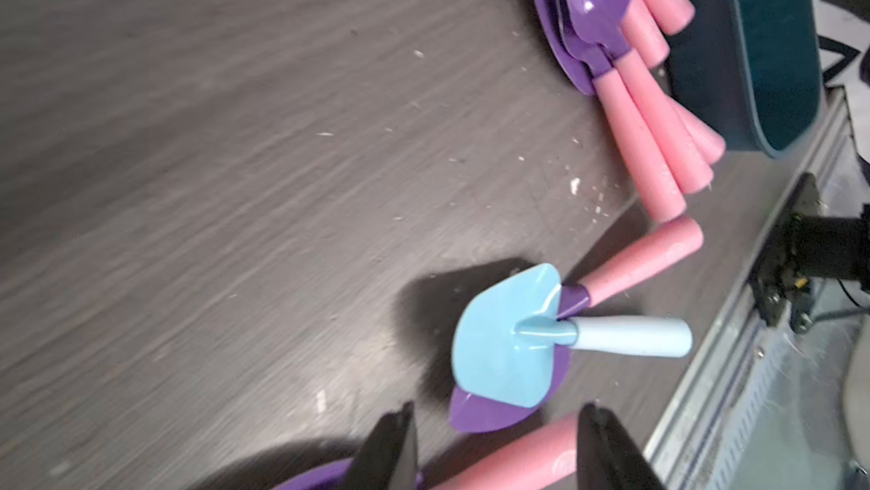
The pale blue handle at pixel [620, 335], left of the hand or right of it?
right
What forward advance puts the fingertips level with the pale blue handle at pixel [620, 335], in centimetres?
15.0
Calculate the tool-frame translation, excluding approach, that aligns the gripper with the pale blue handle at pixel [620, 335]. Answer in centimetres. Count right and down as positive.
8.2, 12.1
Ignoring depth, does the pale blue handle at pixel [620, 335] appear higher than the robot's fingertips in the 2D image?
yes
